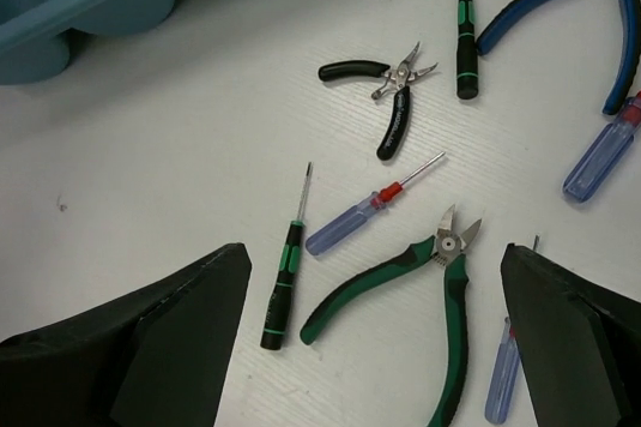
> Which side edge, left or right, could the thicker black-and-green handle @ (x=457, y=281) reach only after the longer sideways trip?
left
> Once the image is turned upside down by a half-turn rotation, is the slim black-and-green screwdriver @ (x=278, y=310) on the left or right of the short blue-handled screwdriver @ (x=614, y=142)?
right
> Suppose the robot spins its wrist half a turn around the camera's viewing axis. Would the thicker black-and-green handle @ (x=457, y=281) then appear right or left of the short blue-handled screwdriver @ (x=614, y=142)?
right
